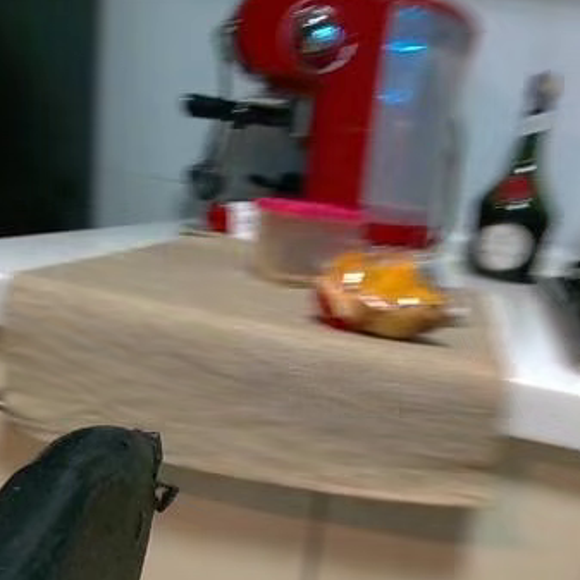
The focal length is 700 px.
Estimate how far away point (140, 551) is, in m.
0.10
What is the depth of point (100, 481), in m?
0.08
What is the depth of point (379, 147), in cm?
71.8
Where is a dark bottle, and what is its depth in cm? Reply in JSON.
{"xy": [513, 217], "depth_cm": 78.7}
